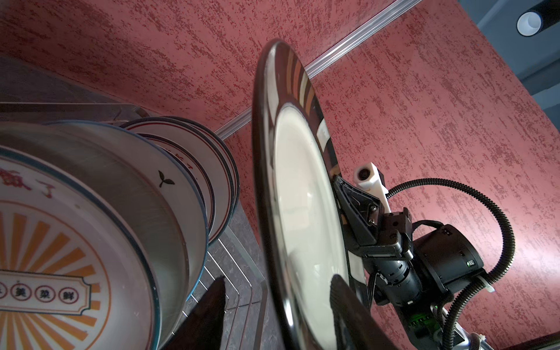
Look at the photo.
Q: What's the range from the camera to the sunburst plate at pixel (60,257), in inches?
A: Around 5.2 inches.
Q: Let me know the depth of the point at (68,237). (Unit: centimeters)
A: Around 13.1 centimeters.
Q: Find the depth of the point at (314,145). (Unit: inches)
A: Around 7.5 inches.
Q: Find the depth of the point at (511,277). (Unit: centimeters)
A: Around 57.2 centimeters.
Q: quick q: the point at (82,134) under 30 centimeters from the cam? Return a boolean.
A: True
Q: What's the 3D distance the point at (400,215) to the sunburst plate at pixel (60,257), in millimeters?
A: Around 315 millimeters.
